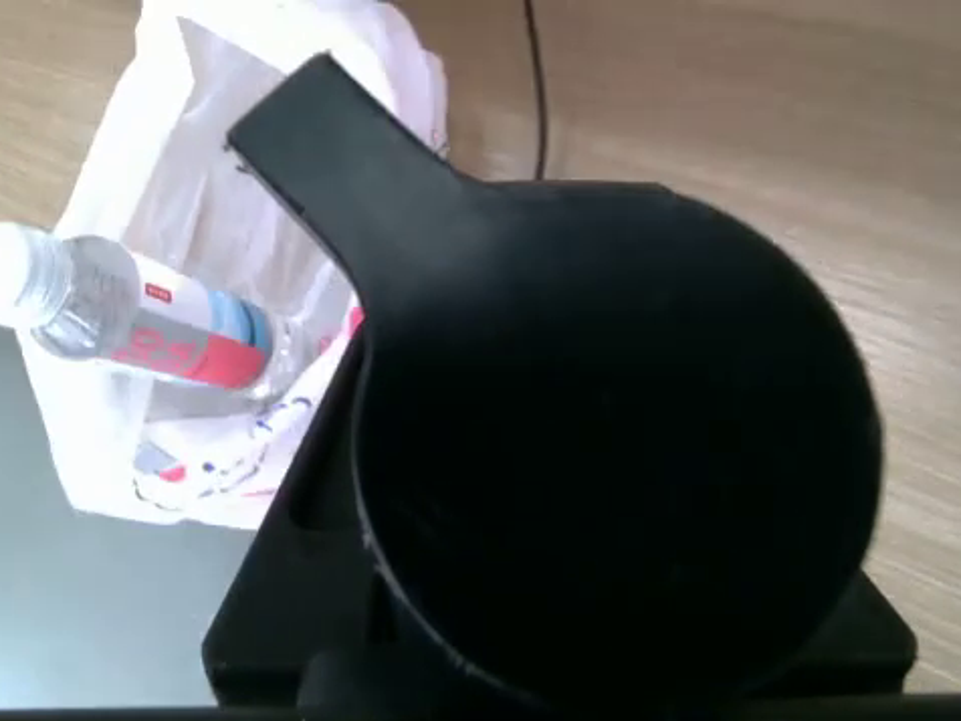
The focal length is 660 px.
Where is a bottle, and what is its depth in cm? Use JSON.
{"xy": [108, 305], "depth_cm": 27.9}
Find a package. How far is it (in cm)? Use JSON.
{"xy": [188, 184], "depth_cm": 44.9}
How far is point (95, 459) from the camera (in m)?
0.344
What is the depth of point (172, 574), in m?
1.219
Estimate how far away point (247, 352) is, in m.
0.362
